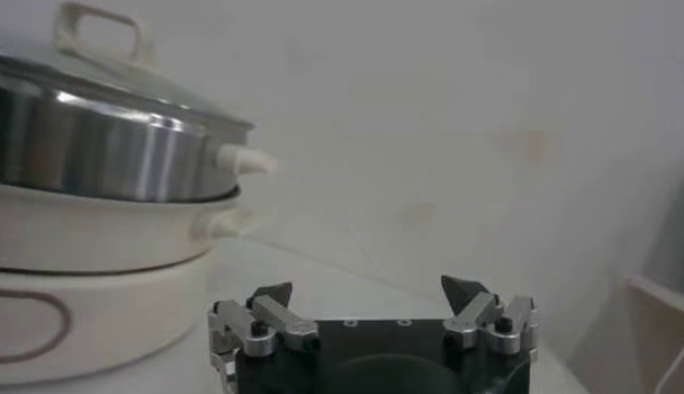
Is the steamer at 91,155 further back in the scene than the spot at 23,7? Reply YES or NO. NO
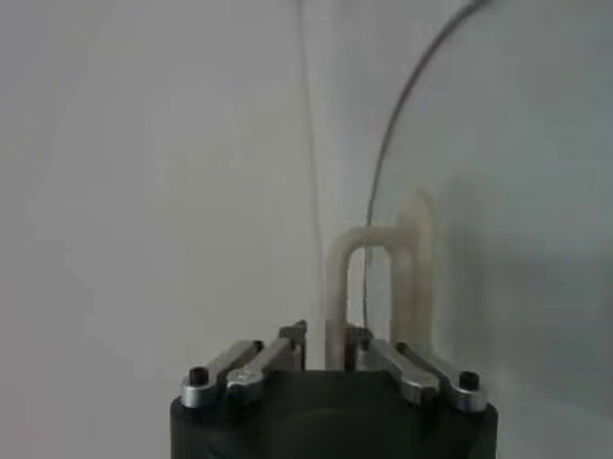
Is the spot at 201,331 further back in the scene than the spot at 333,100? Reply YES or NO. YES
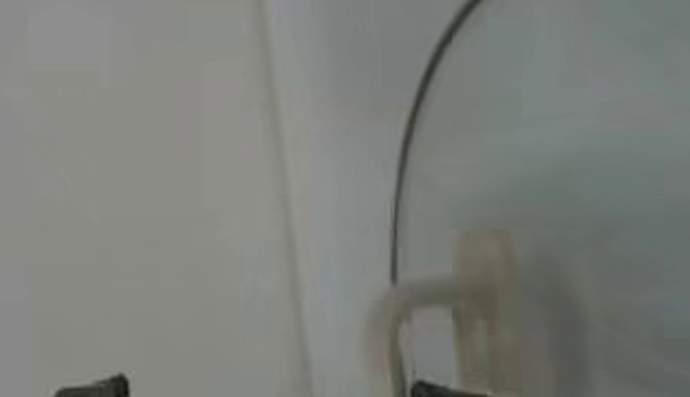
Is the spot at 408,254 further back in the scene than the spot at 3,232? Reply YES or NO. NO
